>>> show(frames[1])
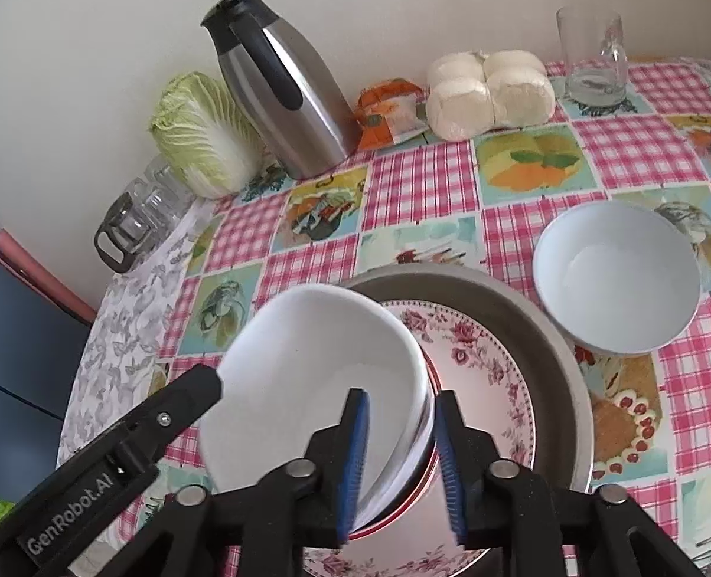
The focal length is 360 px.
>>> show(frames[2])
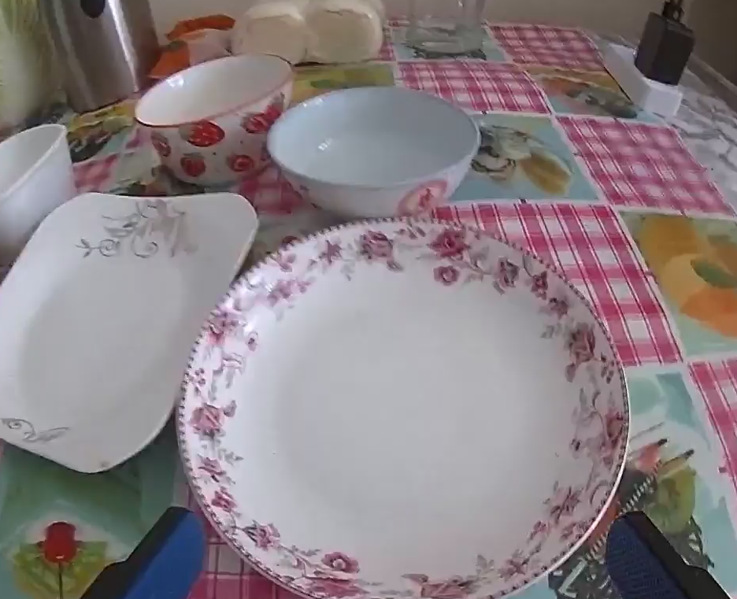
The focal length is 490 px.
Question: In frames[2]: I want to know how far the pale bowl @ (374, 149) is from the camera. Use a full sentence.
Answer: Measured from the camera, the pale bowl @ (374, 149) is 28.7 centimetres away.

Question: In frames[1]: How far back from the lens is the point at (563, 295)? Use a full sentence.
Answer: The distance from the camera to the point at (563, 295) is 20.7 centimetres.

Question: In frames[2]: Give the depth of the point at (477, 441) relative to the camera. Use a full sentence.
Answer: Looking through the camera, the point at (477, 441) is about 18.9 centimetres away.

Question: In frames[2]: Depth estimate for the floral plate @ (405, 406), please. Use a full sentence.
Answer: The z-distance from the camera to the floral plate @ (405, 406) is 20.0 centimetres.

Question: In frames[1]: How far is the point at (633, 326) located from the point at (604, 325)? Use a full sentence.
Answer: Taking depth into account, the point at (633, 326) and the point at (604, 325) are 2.0 centimetres apart.

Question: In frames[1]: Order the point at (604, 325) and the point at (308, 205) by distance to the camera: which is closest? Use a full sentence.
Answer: Of the point at (604, 325) and the point at (308, 205), the shallower in depth is the point at (604, 325).

